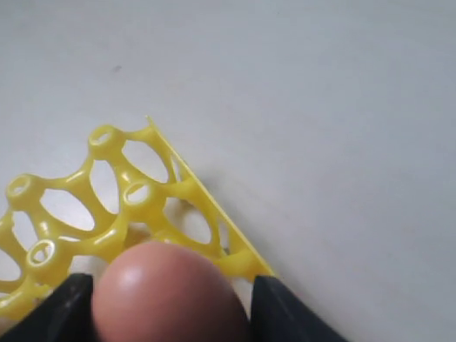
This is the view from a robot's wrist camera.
**fingertips to the held egg at (165, 326) under 1.1 cm?**
No

